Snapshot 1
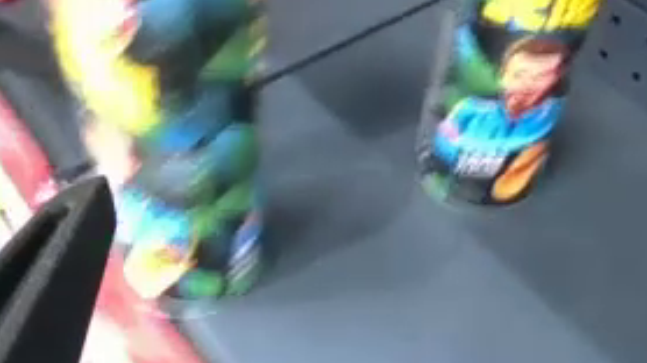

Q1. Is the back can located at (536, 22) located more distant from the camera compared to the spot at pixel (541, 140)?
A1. no

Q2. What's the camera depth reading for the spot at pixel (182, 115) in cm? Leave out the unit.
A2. 25.5

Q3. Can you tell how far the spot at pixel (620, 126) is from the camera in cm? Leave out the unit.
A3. 43.7

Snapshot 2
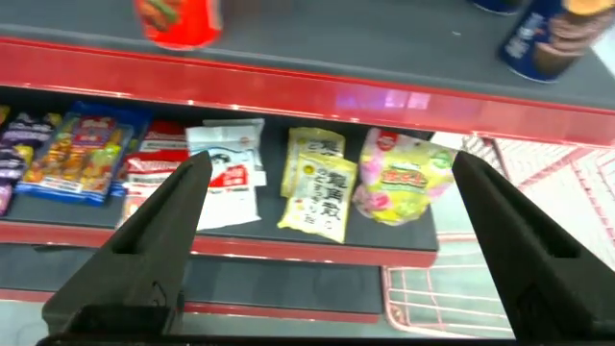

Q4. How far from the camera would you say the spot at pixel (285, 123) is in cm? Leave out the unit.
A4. 77.4

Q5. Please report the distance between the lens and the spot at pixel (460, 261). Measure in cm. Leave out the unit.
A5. 118.6

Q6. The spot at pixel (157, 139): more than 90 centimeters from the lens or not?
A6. no

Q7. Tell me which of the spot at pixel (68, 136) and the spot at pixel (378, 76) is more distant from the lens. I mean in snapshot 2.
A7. spot at pixel (68, 136)

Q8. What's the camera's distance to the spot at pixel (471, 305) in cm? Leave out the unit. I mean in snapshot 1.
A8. 34.9

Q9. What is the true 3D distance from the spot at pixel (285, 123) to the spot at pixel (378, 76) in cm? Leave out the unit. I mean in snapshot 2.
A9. 51.1

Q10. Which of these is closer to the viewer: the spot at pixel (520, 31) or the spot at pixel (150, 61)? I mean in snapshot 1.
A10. spot at pixel (150, 61)

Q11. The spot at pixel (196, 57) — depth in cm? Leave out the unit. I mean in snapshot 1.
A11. 24.1

